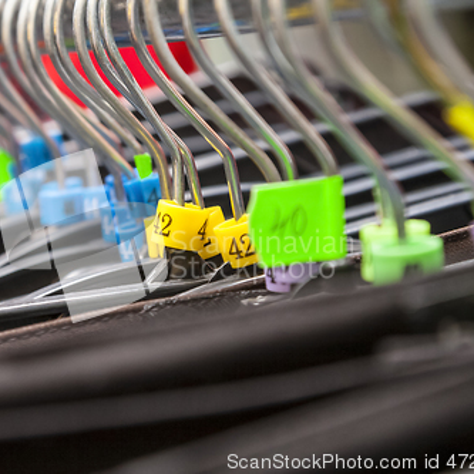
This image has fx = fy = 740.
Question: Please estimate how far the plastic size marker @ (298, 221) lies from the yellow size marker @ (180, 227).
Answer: 40 millimetres.

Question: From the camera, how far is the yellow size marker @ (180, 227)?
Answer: 216 millimetres.

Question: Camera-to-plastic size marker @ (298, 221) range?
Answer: 189 millimetres.

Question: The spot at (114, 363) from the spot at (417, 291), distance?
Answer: 66 millimetres.

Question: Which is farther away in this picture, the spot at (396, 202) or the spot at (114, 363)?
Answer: The spot at (396, 202).

